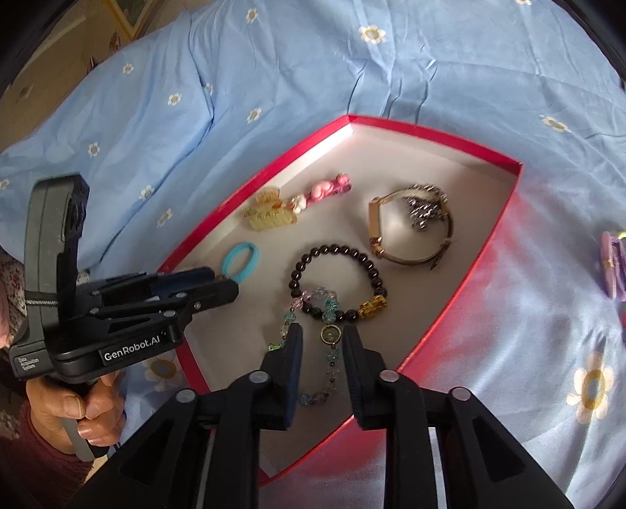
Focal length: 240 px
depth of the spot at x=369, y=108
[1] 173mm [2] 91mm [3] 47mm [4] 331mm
4
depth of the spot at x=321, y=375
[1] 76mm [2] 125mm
2
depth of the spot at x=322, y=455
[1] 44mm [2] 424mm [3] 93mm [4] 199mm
3
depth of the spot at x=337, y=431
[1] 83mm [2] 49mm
1
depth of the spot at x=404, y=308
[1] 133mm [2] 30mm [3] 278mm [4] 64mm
1
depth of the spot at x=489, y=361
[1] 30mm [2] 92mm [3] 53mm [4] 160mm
2
